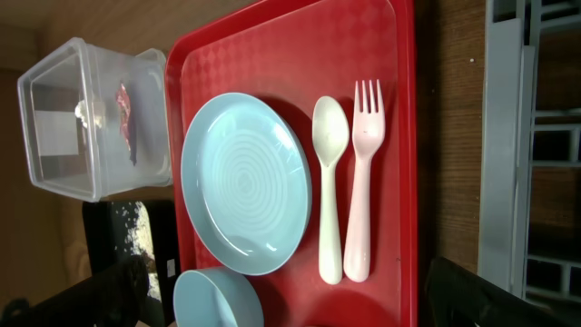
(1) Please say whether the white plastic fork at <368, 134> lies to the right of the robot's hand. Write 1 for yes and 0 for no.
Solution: 1
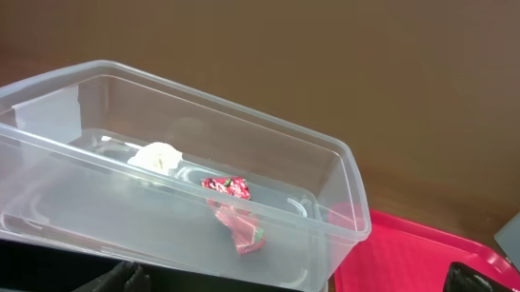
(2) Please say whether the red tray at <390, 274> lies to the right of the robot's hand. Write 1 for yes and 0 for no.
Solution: 1
